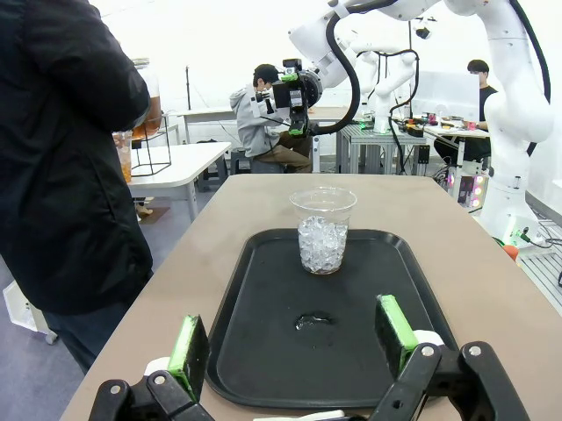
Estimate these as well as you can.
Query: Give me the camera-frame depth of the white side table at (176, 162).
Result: About 41.9 in.
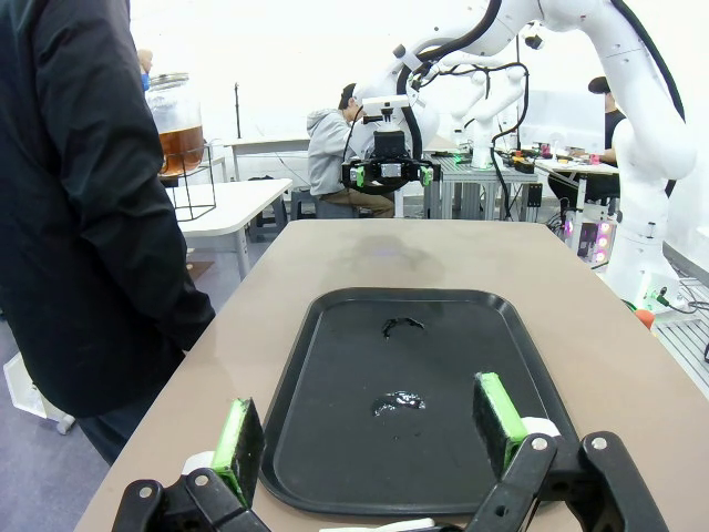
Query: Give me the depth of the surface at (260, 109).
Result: About 142.4 in.
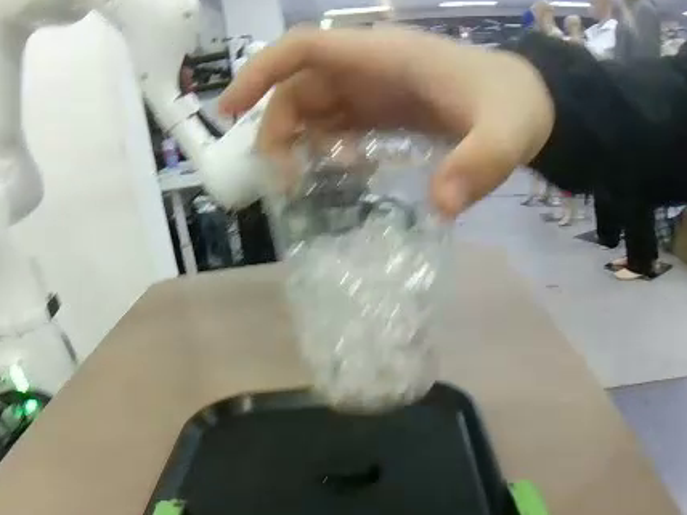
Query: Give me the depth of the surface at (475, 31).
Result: About 231.8 in.
